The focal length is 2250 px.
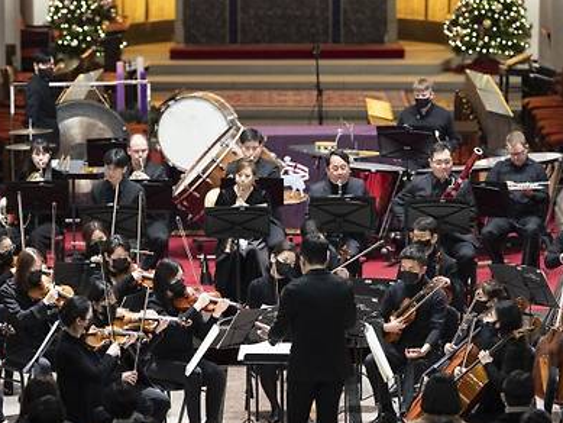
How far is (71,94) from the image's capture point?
24.5 meters

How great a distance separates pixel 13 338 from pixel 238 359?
2.31 m

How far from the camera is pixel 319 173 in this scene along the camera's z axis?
73.1 feet

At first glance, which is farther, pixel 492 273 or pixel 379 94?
pixel 379 94

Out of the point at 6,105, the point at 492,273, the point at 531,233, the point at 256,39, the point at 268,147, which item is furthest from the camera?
the point at 256,39

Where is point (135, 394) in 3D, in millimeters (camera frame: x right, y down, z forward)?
(-746, 934, 11471)

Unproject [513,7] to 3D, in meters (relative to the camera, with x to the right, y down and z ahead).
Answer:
(3.02, -2.65, 29.39)

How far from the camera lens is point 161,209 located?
17984 mm

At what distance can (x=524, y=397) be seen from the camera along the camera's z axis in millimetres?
11693

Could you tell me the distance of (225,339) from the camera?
44.0ft

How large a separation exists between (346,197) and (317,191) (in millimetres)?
1022

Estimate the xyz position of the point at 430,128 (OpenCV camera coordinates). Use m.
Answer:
(1.39, -0.77, 20.97)

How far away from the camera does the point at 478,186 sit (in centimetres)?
1806

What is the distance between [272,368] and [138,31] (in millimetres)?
18809

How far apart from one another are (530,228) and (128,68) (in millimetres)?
10111

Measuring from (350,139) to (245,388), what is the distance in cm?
694

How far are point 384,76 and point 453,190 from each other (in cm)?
1314

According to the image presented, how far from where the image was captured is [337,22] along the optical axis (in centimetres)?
3261

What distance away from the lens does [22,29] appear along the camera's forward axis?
102 feet

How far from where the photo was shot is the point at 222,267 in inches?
678

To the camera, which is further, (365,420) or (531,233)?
(531,233)

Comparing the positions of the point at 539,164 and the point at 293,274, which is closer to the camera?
the point at 293,274

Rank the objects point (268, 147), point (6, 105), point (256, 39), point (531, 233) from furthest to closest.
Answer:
point (256, 39), point (6, 105), point (268, 147), point (531, 233)
